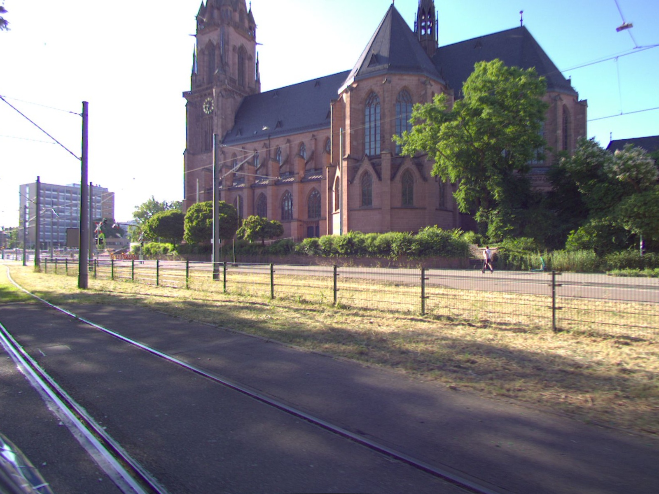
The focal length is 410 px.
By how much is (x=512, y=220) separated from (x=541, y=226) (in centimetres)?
280

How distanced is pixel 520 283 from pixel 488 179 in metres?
21.1

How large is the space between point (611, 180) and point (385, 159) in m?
20.5

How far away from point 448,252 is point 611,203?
38.8ft

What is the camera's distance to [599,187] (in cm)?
2962

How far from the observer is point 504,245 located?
3073 cm

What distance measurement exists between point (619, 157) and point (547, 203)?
7888 millimetres

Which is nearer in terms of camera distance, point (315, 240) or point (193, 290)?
point (193, 290)

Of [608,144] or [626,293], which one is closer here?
[626,293]

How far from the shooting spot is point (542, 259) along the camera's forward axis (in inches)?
1105

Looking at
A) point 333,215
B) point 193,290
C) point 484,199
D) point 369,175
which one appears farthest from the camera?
point 333,215

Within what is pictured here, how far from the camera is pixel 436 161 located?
1544 inches

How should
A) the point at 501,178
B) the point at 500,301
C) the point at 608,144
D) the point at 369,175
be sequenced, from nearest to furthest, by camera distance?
the point at 500,301 → the point at 608,144 → the point at 501,178 → the point at 369,175

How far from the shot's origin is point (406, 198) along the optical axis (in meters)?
44.1

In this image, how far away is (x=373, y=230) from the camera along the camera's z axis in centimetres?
3740

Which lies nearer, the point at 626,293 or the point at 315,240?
the point at 626,293

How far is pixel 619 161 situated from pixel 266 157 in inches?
2138

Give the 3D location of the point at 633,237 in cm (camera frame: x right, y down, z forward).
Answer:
(2062, -65, 2772)

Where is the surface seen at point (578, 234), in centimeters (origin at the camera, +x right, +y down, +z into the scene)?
(1784, -87, 2927)

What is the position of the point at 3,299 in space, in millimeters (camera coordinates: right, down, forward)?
(-6693, 1059, 8491)

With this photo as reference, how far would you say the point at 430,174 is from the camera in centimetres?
4375

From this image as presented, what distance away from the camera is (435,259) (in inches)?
1293

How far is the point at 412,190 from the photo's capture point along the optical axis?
145ft
